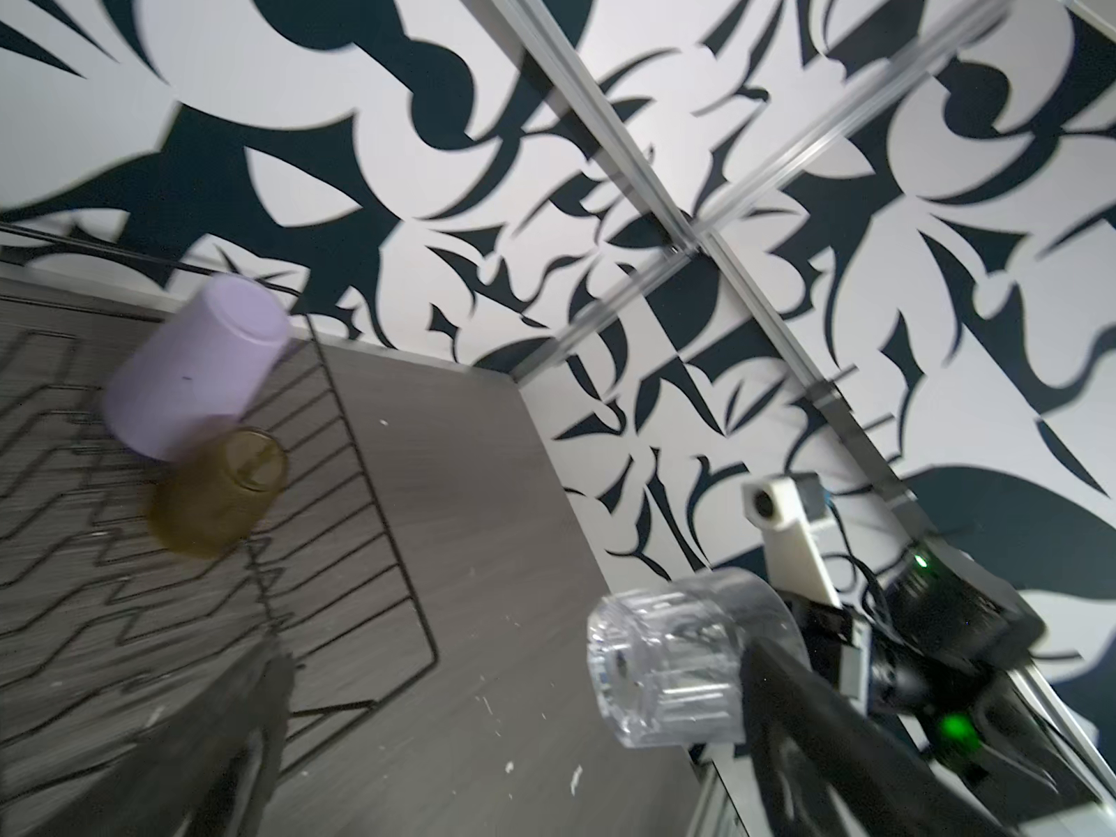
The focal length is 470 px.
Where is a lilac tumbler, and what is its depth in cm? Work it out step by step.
Location: (180, 393)
Edge pixels: (128, 447), (275, 296)
Size in pixels = sqrt((275 - 128)**2 + (447 - 296)**2) = 211 px
True size ~ 15.3 cm
Distance = focal length * true size / size in pixels = 470 * 15.3 / 211 = 34.1 cm
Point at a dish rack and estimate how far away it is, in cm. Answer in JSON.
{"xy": [21, 635], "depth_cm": 27.1}
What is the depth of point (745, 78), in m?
0.597
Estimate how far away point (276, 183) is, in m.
0.451
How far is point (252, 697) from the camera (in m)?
0.083
